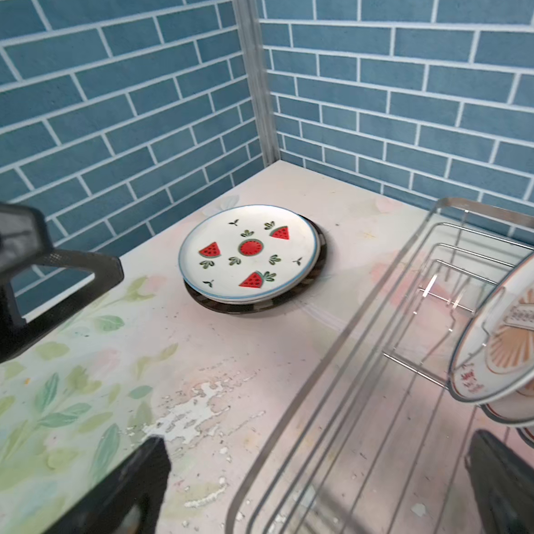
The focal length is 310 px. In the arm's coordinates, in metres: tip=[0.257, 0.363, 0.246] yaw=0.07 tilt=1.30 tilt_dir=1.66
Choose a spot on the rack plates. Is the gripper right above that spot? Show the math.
Rack plates: at (532, 318)
Spot straight below the gripper: below the image
Offset right in the image: about 0.179 m
Offset up in the image: about 0.131 m
Image right, in the arm's axes = (cos(yaw), sin(yaw)) = (cos(0.07), sin(0.07)) = (0.998, 0.070)
Image up, in the arm's axes = (-sin(yaw), cos(yaw)) = (-0.070, 0.998)
Move = offset right * image right + offset up * image up = 0.179 * (0.998, 0.070) + 0.131 * (-0.070, 0.998) = (0.169, 0.143) m
Goal = tip + move = (0.257, 0.363) + (0.169, 0.143) = (0.426, 0.506) m
Distance to move = sqrt(0.169^2 + 0.143^2) = 0.221 m
Lined up (within 0.02 m)? 0.221 >= 0.02, so no
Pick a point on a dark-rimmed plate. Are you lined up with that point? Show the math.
Dark-rimmed plate: at (315, 266)
Spot straight below the gripper: below the image
Offset right in the image: about -0.008 m
Offset up in the image: about 0.312 m
Image right, in the arm's axes = (cos(yaw), sin(yaw)) = (cos(0.07), sin(0.07)) = (0.998, 0.070)
Image up, in the arm's axes = (-sin(yaw), cos(yaw)) = (-0.070, 0.998)
Move = offset right * image right + offset up * image up = -0.008 * (0.998, 0.070) + 0.312 * (-0.070, 0.998) = (-0.030, 0.311) m
Goal = tip + move = (0.257, 0.363) + (-0.030, 0.311) = (0.227, 0.674) m
Distance to move = sqrt((-0.030)^2 + 0.311^2) = 0.312 m
Lined up (within 0.02 m)? 0.312 >= 0.02, so no
